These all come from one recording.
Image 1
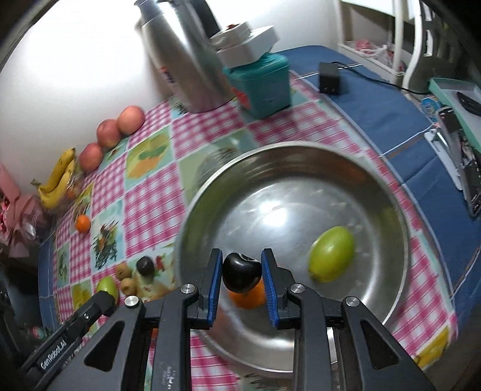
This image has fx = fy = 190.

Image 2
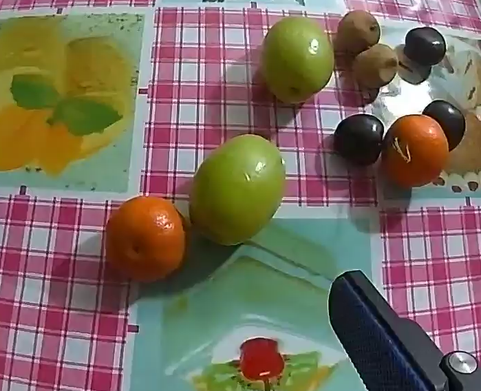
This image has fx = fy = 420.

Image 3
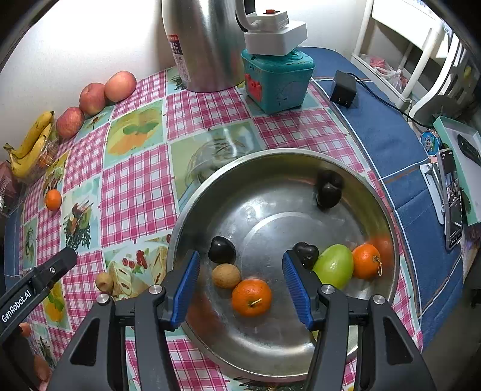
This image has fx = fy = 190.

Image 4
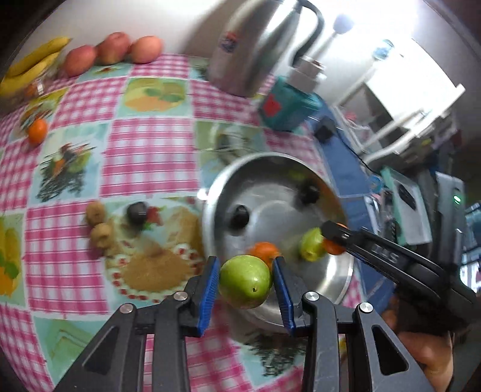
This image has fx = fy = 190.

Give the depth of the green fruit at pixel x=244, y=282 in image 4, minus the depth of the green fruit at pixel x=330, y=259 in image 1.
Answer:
-0.036 m
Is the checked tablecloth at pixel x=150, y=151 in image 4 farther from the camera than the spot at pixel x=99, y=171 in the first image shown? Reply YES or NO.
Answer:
NO
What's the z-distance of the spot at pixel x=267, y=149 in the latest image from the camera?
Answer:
about 0.291 m
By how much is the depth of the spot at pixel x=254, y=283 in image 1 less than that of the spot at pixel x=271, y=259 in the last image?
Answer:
0.072 m
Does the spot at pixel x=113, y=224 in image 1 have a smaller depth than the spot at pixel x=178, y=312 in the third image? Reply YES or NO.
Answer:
NO
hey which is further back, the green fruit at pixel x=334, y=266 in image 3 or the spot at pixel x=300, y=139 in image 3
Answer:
the spot at pixel x=300, y=139 in image 3
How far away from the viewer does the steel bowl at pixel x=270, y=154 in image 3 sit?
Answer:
about 0.181 m
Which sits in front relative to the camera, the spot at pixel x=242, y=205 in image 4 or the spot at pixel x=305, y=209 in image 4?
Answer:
the spot at pixel x=242, y=205 in image 4
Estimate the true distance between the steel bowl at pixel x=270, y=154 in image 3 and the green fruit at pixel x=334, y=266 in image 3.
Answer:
about 0.124 m
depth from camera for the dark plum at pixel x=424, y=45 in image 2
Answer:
about 0.230 m
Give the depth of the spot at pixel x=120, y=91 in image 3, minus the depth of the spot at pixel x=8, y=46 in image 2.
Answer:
0.045 m
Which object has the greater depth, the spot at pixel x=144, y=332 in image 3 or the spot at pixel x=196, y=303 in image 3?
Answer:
the spot at pixel x=196, y=303 in image 3
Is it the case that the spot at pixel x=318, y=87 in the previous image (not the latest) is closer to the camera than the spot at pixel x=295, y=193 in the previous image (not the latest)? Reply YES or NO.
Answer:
NO
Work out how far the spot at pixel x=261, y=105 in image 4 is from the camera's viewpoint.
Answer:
about 0.311 m
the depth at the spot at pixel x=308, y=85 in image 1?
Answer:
about 0.269 m
